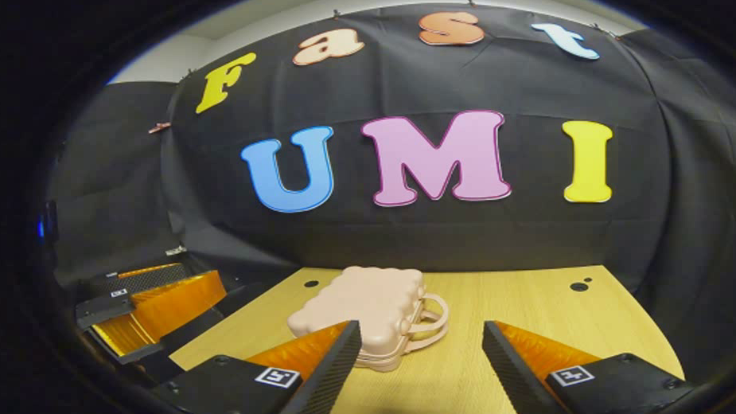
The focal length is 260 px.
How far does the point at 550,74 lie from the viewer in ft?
1.530

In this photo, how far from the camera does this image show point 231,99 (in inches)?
26.95

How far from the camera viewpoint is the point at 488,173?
59.0 centimetres

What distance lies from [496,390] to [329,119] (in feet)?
2.738

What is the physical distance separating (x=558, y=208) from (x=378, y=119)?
56.6 centimetres

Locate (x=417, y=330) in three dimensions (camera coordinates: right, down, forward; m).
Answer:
(0.090, 0.279, 0.439)

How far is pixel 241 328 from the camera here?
566 mm

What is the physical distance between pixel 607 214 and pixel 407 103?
678mm

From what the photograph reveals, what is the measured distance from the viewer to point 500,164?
1.885 feet

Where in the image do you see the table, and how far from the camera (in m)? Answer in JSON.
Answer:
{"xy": [542, 307], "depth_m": 0.450}

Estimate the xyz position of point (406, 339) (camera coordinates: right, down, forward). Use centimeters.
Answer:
(6.6, 28.8, 41.9)

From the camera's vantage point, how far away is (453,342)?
42.0 centimetres

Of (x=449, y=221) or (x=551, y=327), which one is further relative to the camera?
(x=449, y=221)

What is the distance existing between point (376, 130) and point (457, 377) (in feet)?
2.227

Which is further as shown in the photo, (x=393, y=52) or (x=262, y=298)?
(x=262, y=298)

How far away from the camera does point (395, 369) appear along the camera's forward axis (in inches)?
14.76

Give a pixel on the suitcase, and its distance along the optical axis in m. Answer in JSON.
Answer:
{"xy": [367, 315], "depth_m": 0.414}

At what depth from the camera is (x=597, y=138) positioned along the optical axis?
451 millimetres
